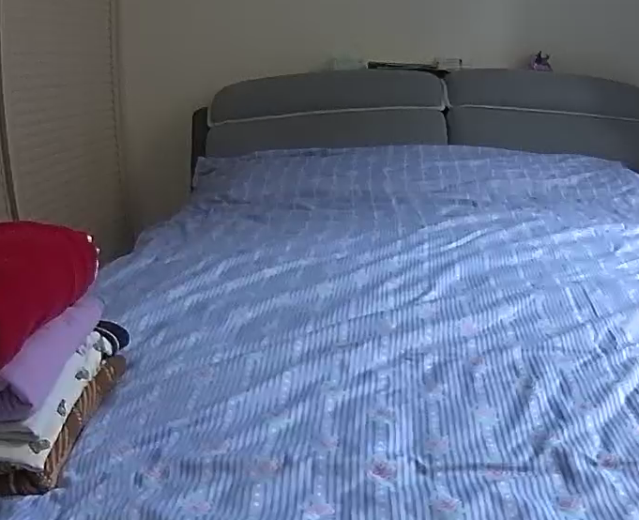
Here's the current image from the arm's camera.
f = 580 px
Operator: From the camera, how far is the spot at pixel (345, 258)? A rough figure will do.
Robot: Around 101 centimeters.
Operator: is the spot at pixel (96, 407) closer than 100 centimeters to the camera
Robot: Yes.
Operator: Under 100 centimeters from the camera, the spot at pixel (419, 33)?
Robot: No.
Operator: How far away does the spot at pixel (129, 76) sit from the point where this was shot? A rough figure will do.
Robot: Around 246 centimeters.
Operator: Need the closer of the spot at pixel (30, 224) and the spot at pixel (428, 433) to the camera.
Robot: The spot at pixel (428, 433).
Operator: Camera-to-spot at pixel (456, 224) range? A rough figure will do.
Robot: Around 119 centimeters.
Operator: How far is it from the spot at pixel (345, 258) over to the spot at pixel (456, 224)? A rough figure will do.
Robot: Around 31 centimeters.
Operator: How far is the spot at pixel (428, 433) to the spot at pixel (419, 33)? A rough figure will do.
Robot: Around 217 centimeters.
